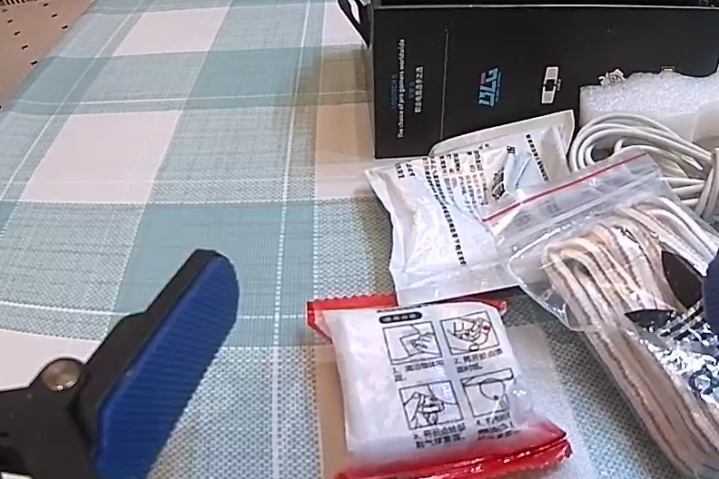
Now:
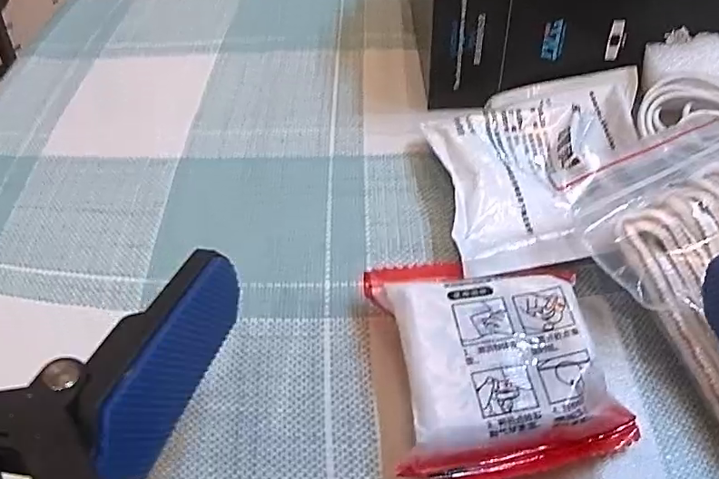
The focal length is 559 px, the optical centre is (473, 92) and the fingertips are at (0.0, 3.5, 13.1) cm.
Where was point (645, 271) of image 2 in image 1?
[570, 296]
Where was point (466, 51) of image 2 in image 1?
[407, 101]
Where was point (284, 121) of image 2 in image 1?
[242, 171]
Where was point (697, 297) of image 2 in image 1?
[624, 319]
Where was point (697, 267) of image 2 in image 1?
[623, 290]
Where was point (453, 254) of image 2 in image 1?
[390, 286]
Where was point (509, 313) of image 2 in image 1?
[437, 335]
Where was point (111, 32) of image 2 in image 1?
[85, 89]
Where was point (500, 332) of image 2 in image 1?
[427, 352]
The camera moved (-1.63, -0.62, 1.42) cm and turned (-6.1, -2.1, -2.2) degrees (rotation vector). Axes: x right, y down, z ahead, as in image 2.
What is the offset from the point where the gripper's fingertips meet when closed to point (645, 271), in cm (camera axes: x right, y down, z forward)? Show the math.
Match in image 1: (570, 296)
Lens distortion: too large to triangulate
Depth ≈ 14.8 cm
Right of the camera ≈ 4.9 cm
Down from the camera ≈ 5.1 cm
From the fingertips = (right, down, depth) - fingertips = (4.9, 5.1, 14.8) - (0.0, 3.5, 13.1) = (4.9, 1.6, 1.7) cm
Between the fingers? no
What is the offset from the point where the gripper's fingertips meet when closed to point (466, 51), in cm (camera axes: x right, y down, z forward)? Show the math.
Match in image 1: (407, 101)
Lens distortion: small
With the camera's turn undone = (407, 101) rotated by (6.1, 2.1, 2.2) degrees = (428, 39)
Shift in x = 428 - 466 = -38 px
Pixels from centre = 428 - 473 = -45 px
Depth = (focal length × move right - pixels from centre × move ahead) / shift = (559 × (-1.63) - (-45) × 1.42) / (-38) = (-911.17 - (-63.9)) / (-38) = -847.27 / (-38) = 22.3 cm
Right of the camera = (x - centre x) × depth / focal length = (466 - 473) × 22.3 / 559 = -0.3 cm
Down from the camera = (y - centre y) × depth / focal length = (51 - 92) × 22.3 / 559 = -1.6 cm
From the fingertips = (right, down, depth) - fingertips = (-0.3, -1.6, 22.3) - (0.0, 3.5, 13.1) = (-0.3, -5.1, 9.2) cm
Between the fingers? no
